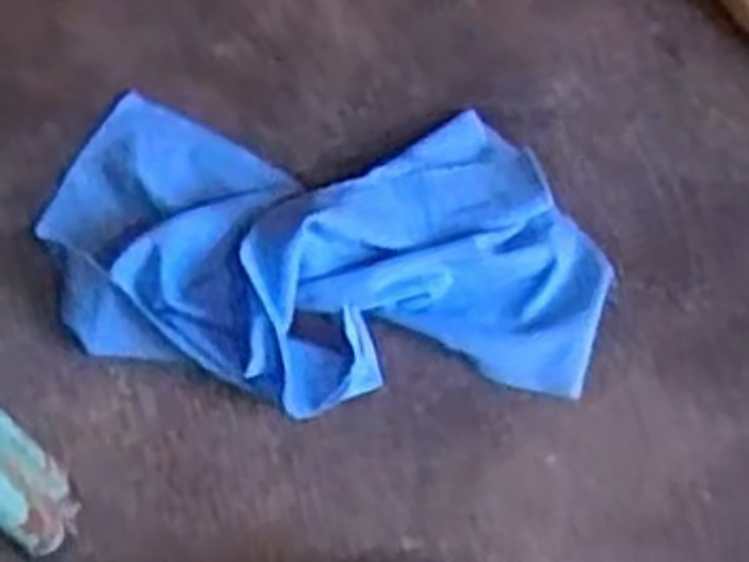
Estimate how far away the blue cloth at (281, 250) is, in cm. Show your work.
Endpoints: (37, 239), (611, 268)
Physical size ≈ 29.4 cm
Size in pixels = sqrt((611 - 37)^2 + (268 - 239)^2) = 575 px
Focal length ≈ 1400 px
Depth = focal length * physical size / size in pixels = 1400 * 29.4 / 575 = 71.6 cm
